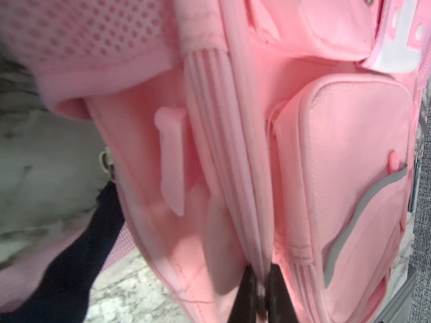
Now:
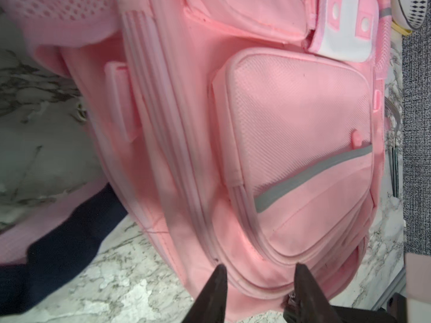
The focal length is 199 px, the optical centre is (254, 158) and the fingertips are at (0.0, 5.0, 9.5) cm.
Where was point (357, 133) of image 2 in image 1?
[395, 155]
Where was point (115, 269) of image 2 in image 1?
[116, 305]
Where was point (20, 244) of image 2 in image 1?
[5, 292]
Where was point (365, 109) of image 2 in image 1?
[405, 127]
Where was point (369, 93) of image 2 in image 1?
[409, 108]
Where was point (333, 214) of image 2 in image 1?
[374, 253]
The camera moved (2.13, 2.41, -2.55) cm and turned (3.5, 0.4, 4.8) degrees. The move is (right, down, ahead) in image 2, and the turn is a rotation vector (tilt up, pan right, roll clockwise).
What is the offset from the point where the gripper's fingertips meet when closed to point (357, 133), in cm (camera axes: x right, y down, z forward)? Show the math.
In image 1: (395, 155)
Lens distortion: small
Without the rotation = (395, 155) rotated by (-3.5, -0.4, -4.8) degrees = (393, 155)
Shift in x = 393 - 357 = 36 px
Pixels from centre = 393 - 254 = 139 px
Depth = (focal length * move right - pixels from centre * move ahead) / shift = (199 * 2.13 - 139 * (-2.55)) / 36 = (423.87 - (-354.45)) / 36 = 778.32 / 36 = 21.6 cm
Right of the camera: about 11.2 cm
Down from the camera: about -2.5 cm
From the fingertips = (right, down, depth) - fingertips = (11.2, -2.5, 21.6) - (0.0, 5.0, 9.5) = (11.2, -7.5, 12.1) cm
Is that point where the fingertips would close? no
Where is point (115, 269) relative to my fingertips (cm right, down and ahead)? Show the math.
In image 1: (116, 305)
Lens distortion: small
Without the rotation = (116, 305) rotated by (-3.5, -0.4, -4.8) degrees = (121, 337)
Shift in y = 337 - 269 = 68 px
Pixels from centre = 337 - 158 = 179 px
Depth = (focal length * move down - pixels from centre * move ahead) / shift = (199 * 2.41 - 179 * (-2.55)) / 68 = (479.59 - (-456.45)) / 68 = 936.04 / 68 = 13.8 cm
Right of the camera: about -9.7 cm
Down from the camera: about 7.2 cm
From the fingertips = (right, down, depth) - fingertips = (-9.7, 7.2, 13.8) - (0.0, 5.0, 9.5) = (-9.7, 2.2, 4.3) cm
Is that point where the fingertips would close? no
